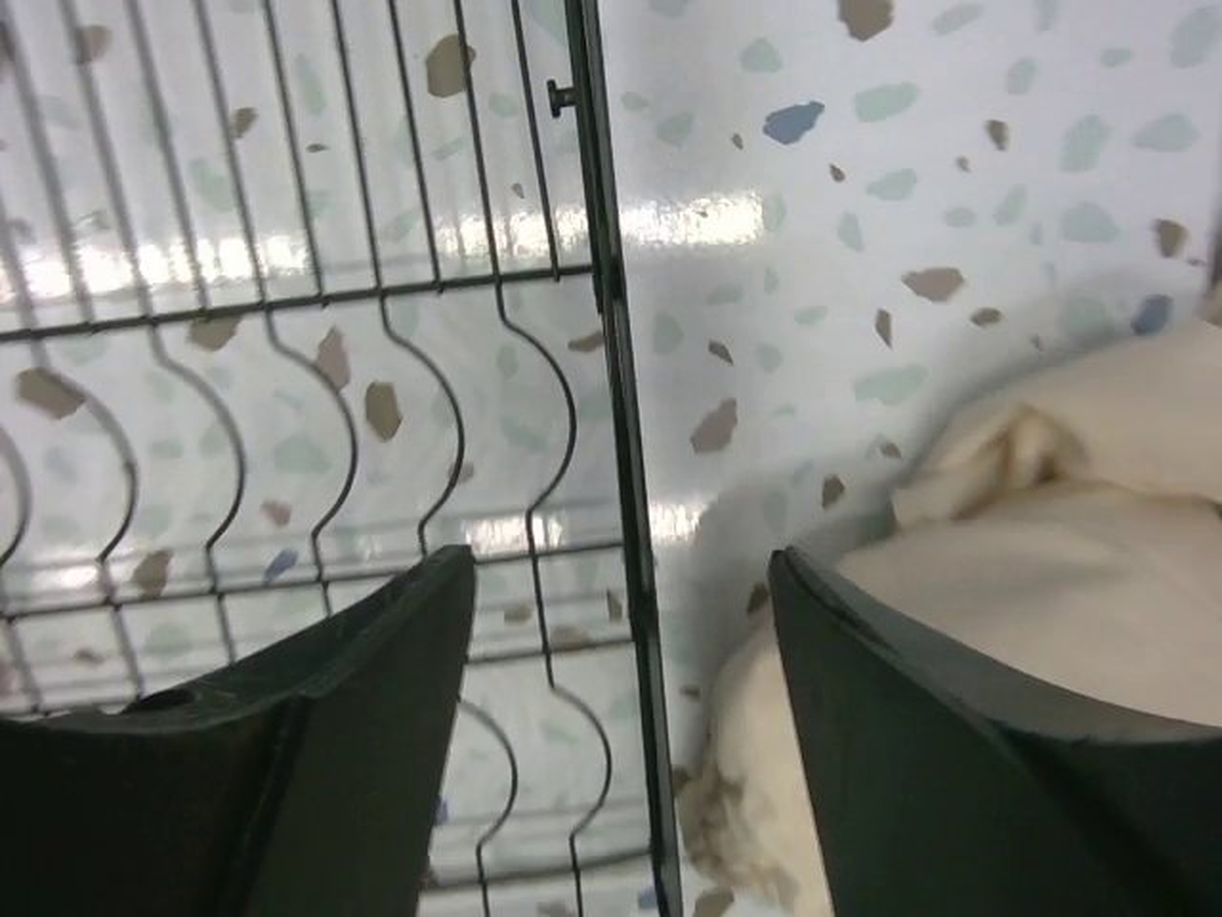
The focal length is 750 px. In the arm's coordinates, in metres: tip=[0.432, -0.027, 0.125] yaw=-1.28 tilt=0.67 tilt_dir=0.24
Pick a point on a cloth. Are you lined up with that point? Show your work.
Cloth: at (1054, 543)
Spot straight below the gripper: (607, 450)
Error right in the image ~ 0.124 m
Error up in the image ~ -0.015 m
Image right, in the arm's axes = (cos(yaw), sin(yaw)) = (cos(-1.28), sin(-1.28)) = (0.287, -0.958)
Image up, in the arm's axes = (-sin(yaw), cos(yaw)) = (0.958, 0.287)
Move = error right * image right + error up * image up = 0.124 * (0.287, -0.958) + (-0.015) * (0.958, 0.287) = (0.021, -0.123) m
Target = tip + move = (0.432, -0.027) + (0.021, -0.123) = (0.453, -0.150) m
Distance to move = sqrt(0.021**2 + (-0.123)**2) = 0.125 m
Lined up (within 0.02 m)? 0.125 >= 0.02, so no
